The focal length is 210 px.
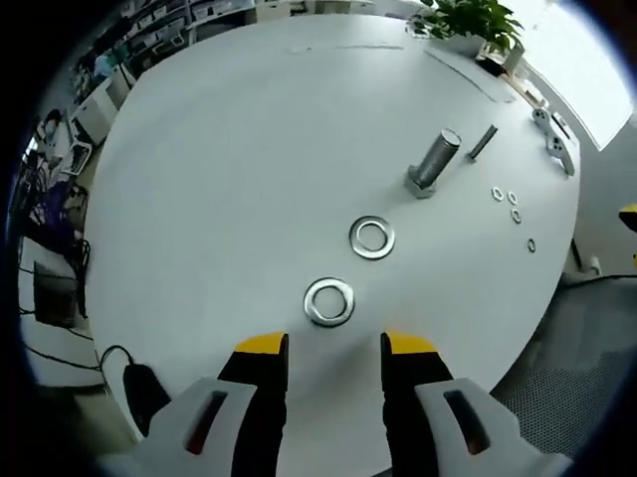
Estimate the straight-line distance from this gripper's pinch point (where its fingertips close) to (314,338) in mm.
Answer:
24

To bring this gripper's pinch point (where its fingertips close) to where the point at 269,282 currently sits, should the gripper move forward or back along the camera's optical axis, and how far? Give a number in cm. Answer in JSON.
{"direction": "forward", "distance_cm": 2.5}

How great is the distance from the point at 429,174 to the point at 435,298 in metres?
0.102

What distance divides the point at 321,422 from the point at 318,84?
0.378 meters

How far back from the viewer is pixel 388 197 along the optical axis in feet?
0.584

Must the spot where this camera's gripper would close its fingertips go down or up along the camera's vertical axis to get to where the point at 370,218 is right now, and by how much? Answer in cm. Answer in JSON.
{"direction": "up", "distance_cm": 7.0}

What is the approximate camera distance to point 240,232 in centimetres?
16.0

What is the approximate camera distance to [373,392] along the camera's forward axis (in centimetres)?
12.6

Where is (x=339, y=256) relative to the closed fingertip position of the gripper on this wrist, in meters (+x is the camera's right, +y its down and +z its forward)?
(0.009, -0.039, 0.034)

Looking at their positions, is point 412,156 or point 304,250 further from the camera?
point 412,156

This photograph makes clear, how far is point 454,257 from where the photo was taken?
0.534 feet

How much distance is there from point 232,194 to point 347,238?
11.0 cm

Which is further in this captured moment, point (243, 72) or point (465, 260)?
point (243, 72)

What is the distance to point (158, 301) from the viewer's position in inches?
5.33

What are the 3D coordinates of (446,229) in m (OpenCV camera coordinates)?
(0.104, -0.012, 0.171)

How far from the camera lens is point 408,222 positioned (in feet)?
0.562

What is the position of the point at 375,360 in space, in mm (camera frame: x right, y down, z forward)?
(32, 86, 134)

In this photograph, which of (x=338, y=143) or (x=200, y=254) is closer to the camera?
(x=200, y=254)

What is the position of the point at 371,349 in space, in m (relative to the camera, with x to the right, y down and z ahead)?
(0.029, 0.078, 0.137)

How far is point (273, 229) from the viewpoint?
0.163m

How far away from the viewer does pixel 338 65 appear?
0.266 meters

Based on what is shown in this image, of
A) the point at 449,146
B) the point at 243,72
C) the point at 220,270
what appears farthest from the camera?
the point at 243,72

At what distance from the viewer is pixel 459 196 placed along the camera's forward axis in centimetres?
18.5

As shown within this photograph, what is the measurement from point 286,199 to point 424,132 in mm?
184

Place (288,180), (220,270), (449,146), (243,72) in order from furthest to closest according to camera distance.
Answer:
(243,72)
(288,180)
(220,270)
(449,146)

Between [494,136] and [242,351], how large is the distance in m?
0.410

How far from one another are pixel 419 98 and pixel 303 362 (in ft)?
1.164
